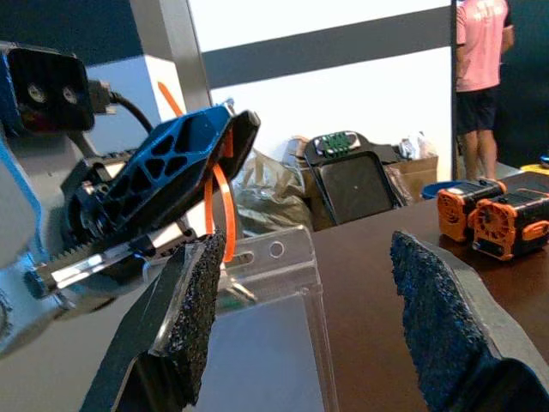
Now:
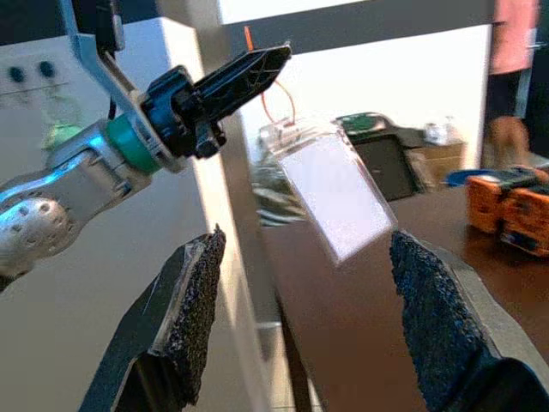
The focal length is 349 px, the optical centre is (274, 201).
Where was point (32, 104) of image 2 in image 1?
hidden
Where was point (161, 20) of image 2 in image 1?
[145, 58]
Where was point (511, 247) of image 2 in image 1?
[478, 253]
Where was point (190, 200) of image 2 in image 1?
hidden
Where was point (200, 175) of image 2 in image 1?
hidden
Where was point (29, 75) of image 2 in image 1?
hidden
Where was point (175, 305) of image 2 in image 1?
on the gripper
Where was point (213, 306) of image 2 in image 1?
on the gripper
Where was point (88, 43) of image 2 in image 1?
moved
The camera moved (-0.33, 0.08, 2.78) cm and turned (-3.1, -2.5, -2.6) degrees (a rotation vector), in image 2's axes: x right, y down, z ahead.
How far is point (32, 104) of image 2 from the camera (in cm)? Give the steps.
Match in image 1: hidden, so can't triangulate
Depth by eye ≈ 48.0 cm
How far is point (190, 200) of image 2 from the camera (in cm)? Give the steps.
Match in image 1: hidden, so can't triangulate
Depth by eye ≈ 49.8 cm
